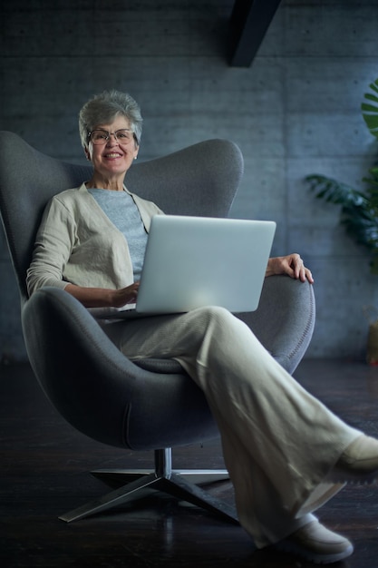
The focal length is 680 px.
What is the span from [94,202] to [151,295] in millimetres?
698

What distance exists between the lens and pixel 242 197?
5547 mm

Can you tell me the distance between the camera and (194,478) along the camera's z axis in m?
2.15

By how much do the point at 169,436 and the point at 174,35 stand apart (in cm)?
455

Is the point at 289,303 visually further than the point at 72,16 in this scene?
No

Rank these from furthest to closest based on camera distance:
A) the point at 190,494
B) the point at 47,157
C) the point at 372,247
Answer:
the point at 372,247, the point at 47,157, the point at 190,494

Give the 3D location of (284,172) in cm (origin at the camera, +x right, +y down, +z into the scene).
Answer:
(78, -91, 556)

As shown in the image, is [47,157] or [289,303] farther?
[47,157]

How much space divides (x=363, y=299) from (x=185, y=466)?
11.6ft

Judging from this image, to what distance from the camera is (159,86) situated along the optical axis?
5.54m

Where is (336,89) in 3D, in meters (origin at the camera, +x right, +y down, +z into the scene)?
(1.21, -1.59, 5.57)

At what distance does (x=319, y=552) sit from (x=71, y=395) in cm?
68

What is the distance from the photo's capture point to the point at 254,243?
1.72m

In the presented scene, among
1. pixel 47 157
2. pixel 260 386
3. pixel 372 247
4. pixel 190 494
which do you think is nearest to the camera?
pixel 260 386

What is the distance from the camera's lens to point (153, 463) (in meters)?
2.41

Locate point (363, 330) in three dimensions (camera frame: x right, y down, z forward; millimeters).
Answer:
(1434, 383, 5566)

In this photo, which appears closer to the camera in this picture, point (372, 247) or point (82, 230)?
point (82, 230)

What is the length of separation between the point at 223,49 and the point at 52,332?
4.45 meters

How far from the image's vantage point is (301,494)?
4.78 ft

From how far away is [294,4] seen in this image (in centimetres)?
558

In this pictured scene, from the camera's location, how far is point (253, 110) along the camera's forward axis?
5.54 m

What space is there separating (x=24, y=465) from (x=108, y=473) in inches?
14.2

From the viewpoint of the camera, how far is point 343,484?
1.47 meters
